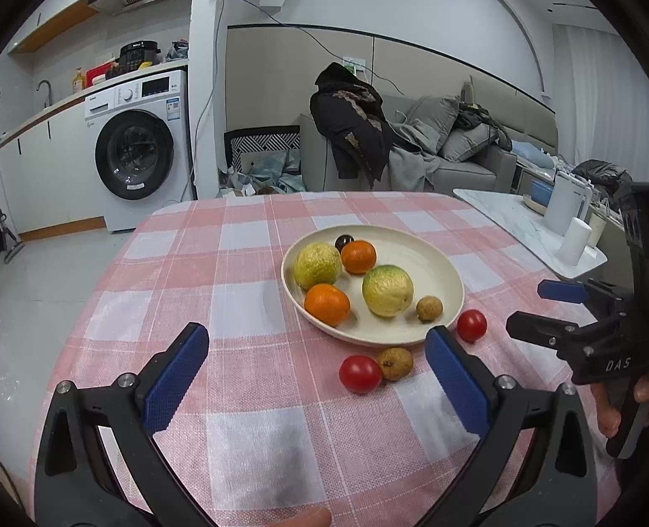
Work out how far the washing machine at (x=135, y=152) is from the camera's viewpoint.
Around 1111 mm.
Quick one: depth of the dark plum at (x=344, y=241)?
Around 368 mm.
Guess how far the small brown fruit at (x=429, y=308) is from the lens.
Around 271 mm.
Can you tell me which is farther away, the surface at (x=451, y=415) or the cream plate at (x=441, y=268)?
The cream plate at (x=441, y=268).
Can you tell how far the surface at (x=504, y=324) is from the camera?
Around 274 mm.
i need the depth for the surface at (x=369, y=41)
Around 1649 mm.
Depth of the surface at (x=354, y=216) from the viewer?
Around 501 mm.
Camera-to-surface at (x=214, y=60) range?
Around 925 mm.
